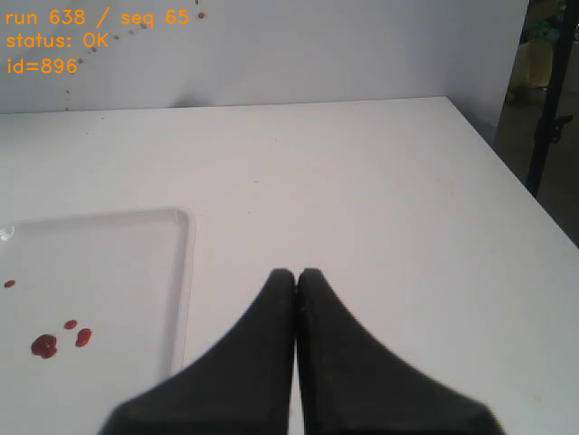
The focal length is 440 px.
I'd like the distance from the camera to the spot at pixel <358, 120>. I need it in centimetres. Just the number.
66.9
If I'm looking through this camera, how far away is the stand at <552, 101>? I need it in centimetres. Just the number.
73.9
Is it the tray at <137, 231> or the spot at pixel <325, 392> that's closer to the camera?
spot at pixel <325, 392>
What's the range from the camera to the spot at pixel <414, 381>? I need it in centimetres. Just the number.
6.5
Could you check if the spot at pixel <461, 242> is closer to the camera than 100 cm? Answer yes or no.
Yes
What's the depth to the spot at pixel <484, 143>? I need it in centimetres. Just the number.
59.2
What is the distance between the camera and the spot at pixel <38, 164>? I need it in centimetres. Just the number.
58.1
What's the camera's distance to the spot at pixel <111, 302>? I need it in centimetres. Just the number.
37.1
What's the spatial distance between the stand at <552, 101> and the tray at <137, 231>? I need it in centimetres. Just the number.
68.1
